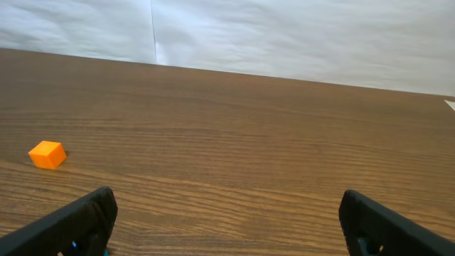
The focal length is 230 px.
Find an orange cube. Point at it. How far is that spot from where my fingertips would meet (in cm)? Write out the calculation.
Where the fingertips would meet: pixel (227, 201), depth ≈ 9.9 cm
Orange cube: pixel (47, 156), depth ≈ 30.1 cm
Forward = object depth − fingertip depth = 30.1 − 9.9 = 20.2 cm
Right of the fingertips ≈ -23.3 cm
Down from the fingertips ≈ 0.3 cm
Distance = √(forward² + right² + down²) = √(20.2² + (-23.3)² + 0.3²) = 30.8 cm
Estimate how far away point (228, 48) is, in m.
0.591
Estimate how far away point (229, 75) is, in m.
0.605
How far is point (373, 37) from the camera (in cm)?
54.7
